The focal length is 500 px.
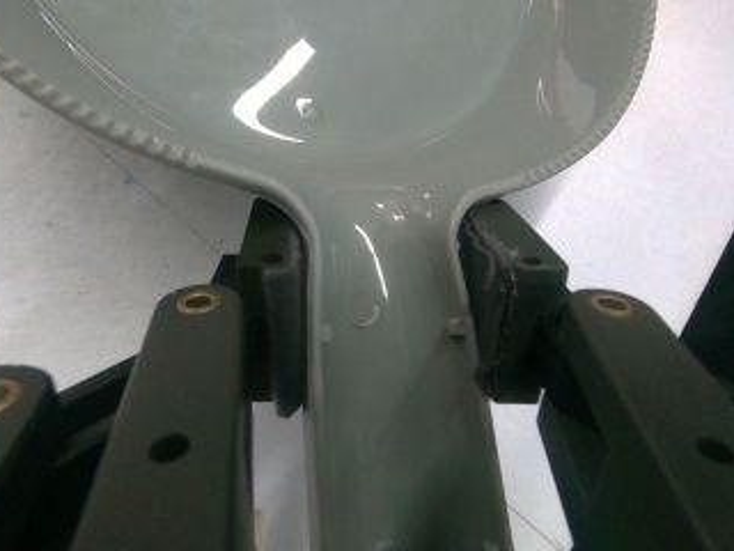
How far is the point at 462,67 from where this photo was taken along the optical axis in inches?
5.22

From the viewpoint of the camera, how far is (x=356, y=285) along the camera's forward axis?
0.302ft

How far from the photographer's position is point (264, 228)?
89 mm

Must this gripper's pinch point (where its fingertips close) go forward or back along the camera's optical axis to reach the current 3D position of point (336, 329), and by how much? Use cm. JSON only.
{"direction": "back", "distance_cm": 1.9}

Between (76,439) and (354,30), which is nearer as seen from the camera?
(76,439)

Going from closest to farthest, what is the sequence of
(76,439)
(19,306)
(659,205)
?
(76,439) < (19,306) < (659,205)

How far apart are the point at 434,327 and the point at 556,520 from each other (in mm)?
86

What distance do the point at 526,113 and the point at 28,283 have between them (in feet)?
0.429

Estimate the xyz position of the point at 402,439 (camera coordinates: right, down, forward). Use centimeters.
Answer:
(0.6, 2.7, 8.3)

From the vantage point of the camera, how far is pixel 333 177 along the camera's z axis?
0.346 ft

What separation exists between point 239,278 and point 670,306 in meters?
0.152

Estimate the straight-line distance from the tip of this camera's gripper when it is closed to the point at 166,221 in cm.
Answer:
5.9

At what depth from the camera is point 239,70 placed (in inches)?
4.26

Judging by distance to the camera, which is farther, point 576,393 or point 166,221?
point 166,221

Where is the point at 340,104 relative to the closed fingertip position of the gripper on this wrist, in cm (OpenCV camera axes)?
(-0.6, -3.6, 0.9)

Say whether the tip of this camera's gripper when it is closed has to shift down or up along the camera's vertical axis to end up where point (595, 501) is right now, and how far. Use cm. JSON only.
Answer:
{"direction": "down", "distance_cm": 3.4}

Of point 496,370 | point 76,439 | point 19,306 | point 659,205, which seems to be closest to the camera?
point 76,439

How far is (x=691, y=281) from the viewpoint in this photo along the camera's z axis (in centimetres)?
17.3

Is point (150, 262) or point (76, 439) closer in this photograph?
point (76, 439)

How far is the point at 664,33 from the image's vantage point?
0.657 ft

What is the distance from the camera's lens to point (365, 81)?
0.397 ft

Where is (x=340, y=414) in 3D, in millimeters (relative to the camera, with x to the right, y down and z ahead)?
(-5, 23, 84)

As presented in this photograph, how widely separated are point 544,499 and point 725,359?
218 millimetres

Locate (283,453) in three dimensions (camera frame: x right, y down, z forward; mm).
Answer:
(-21, 44, 123)

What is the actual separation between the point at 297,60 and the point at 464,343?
0.074m

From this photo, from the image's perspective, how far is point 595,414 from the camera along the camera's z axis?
6.6 cm

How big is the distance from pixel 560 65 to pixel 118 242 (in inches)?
4.99
